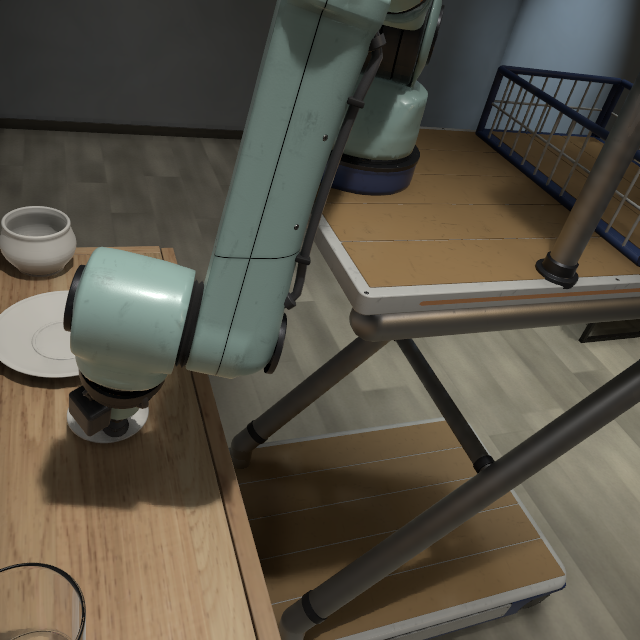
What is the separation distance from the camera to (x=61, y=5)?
2.651m

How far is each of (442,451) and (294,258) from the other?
1.286m

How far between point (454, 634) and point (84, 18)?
2.820 m

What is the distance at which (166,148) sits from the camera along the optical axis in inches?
119.89

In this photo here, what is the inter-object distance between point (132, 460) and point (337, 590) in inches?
24.75

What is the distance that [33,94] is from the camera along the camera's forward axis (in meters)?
2.839

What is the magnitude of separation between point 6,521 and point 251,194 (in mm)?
359

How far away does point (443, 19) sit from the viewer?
325.9cm

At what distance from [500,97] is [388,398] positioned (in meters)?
2.426

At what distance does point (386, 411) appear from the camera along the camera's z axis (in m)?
1.867

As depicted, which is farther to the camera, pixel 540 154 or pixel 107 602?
pixel 540 154

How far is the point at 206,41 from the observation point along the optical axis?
293.9 cm

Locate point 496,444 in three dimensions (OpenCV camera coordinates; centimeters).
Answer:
(54.0, 38.1, 184.4)

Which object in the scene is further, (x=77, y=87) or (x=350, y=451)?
(x=77, y=87)

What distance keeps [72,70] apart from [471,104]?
2243 millimetres

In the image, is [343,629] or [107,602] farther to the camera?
[343,629]

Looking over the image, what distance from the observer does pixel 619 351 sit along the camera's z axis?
237.0cm

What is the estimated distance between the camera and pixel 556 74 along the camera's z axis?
1.035 metres

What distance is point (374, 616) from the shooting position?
1.205 meters

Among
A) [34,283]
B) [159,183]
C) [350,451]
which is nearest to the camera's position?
[34,283]

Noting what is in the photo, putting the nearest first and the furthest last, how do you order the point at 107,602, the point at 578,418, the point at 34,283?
the point at 107,602, the point at 34,283, the point at 578,418

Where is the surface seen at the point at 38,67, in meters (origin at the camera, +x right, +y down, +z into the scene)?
(-1.296, -1.163, 2.775)

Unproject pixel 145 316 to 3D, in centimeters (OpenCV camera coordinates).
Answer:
(-11.5, -0.2, 39.8)
